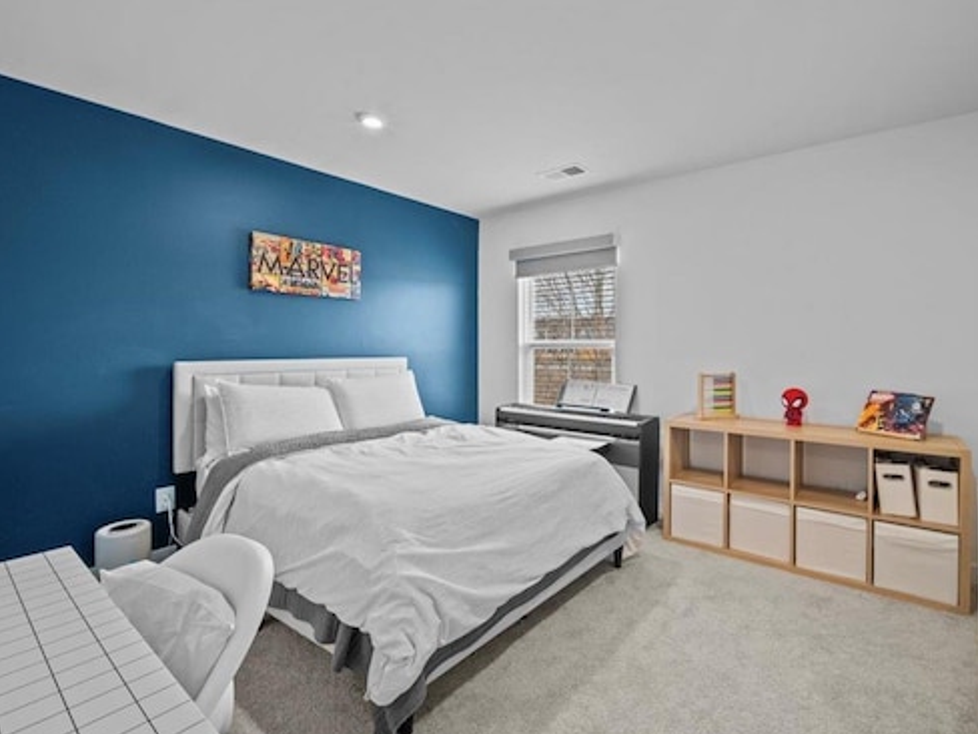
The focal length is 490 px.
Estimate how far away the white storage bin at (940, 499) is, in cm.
244.3
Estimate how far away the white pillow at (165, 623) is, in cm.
100.8
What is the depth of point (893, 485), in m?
2.553
